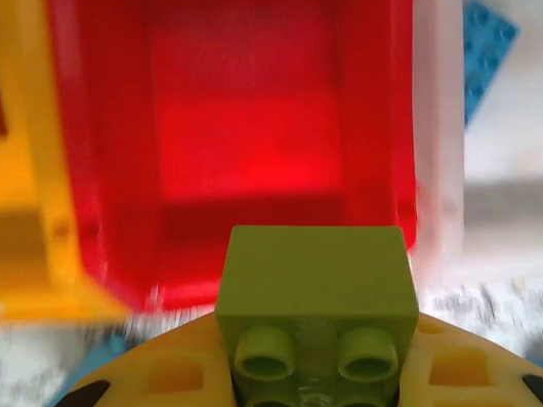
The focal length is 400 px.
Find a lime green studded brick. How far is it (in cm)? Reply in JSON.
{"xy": [317, 309], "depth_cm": 6.1}
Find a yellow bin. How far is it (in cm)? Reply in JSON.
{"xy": [32, 278], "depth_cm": 17.9}
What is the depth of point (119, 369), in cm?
6.6
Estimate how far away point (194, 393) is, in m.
0.059
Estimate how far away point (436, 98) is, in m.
0.145
